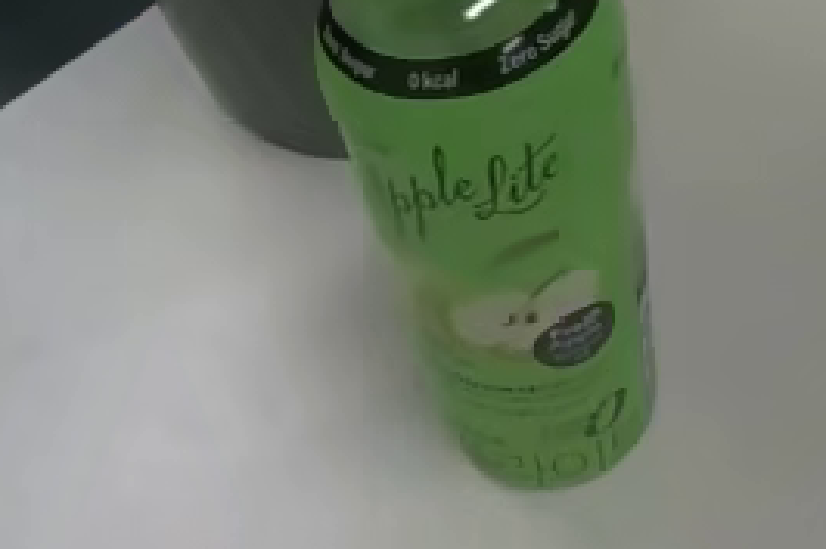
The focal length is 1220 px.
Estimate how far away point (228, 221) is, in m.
0.43
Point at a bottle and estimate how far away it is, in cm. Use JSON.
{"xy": [492, 231], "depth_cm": 25.1}
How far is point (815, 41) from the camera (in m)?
0.43
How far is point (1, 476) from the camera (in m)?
0.39
